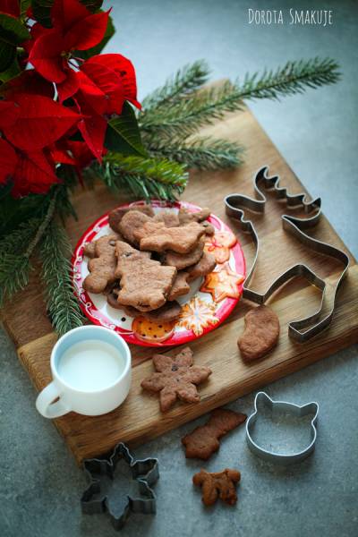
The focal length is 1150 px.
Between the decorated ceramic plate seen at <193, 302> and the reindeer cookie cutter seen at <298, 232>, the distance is 139 millimeters.
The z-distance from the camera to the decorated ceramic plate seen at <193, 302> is 1162 millimeters.
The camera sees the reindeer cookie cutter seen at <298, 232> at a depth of 1206 millimeters.
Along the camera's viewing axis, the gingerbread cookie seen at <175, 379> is 1119 millimeters out.
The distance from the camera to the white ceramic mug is 1086 millimeters.
